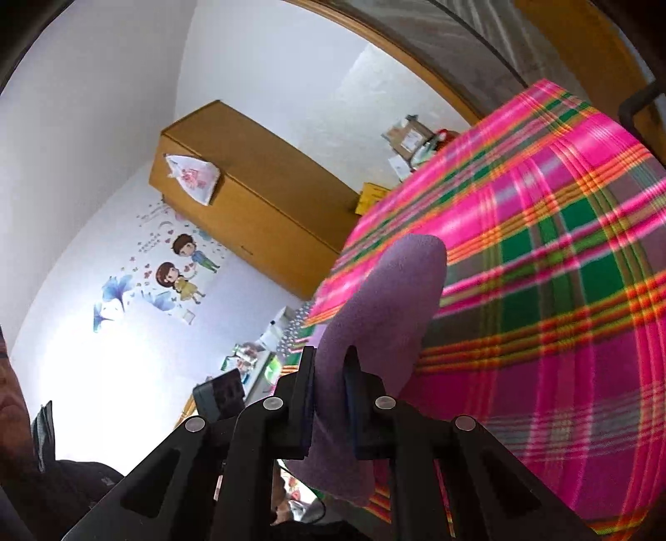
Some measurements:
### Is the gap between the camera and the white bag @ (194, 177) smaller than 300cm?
Yep

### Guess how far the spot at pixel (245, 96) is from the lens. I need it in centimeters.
Roughly 140.8cm

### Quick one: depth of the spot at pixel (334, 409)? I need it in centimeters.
Roughly 9.3cm

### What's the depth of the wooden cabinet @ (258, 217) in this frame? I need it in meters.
Roughly 1.486m

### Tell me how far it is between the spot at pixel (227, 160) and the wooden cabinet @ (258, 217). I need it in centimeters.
Roughly 42.1cm

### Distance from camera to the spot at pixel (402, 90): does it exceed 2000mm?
Nope

